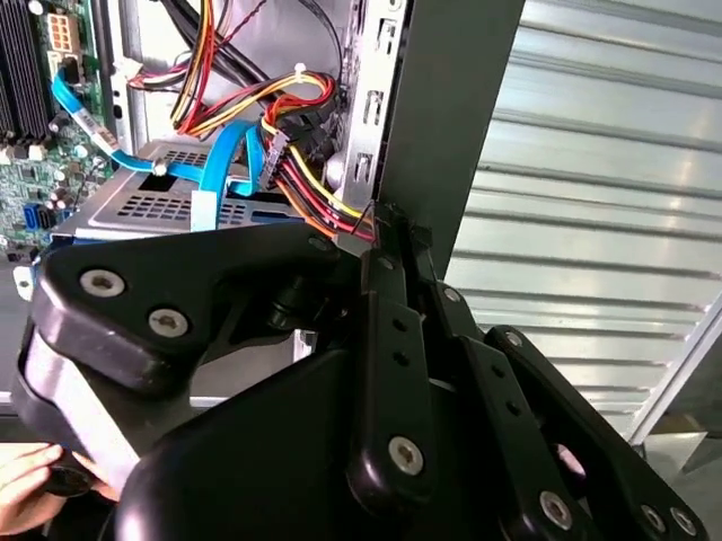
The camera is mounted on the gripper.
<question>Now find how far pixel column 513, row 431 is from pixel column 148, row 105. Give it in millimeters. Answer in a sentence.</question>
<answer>Pixel column 148, row 105 and pixel column 513, row 431 sit about 306 millimetres from each other.</answer>
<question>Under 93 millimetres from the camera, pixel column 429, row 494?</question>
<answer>yes</answer>
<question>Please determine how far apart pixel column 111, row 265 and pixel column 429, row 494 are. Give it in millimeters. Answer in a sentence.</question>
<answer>Pixel column 111, row 265 and pixel column 429, row 494 are 61 millimetres apart.</answer>
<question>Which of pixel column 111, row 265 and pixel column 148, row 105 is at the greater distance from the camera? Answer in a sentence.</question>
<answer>Of pixel column 111, row 265 and pixel column 148, row 105, the camera is farther from pixel column 148, row 105.</answer>
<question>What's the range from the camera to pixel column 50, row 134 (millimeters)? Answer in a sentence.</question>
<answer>Relative to the camera, pixel column 50, row 134 sits at a depth of 281 millimetres.</answer>
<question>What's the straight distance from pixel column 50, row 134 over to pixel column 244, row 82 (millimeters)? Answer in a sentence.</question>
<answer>Pixel column 50, row 134 and pixel column 244, row 82 are 141 millimetres apart.</answer>
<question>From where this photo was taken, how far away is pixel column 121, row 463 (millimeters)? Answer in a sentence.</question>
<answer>The distance between the lens and pixel column 121, row 463 is 63 millimetres.</answer>
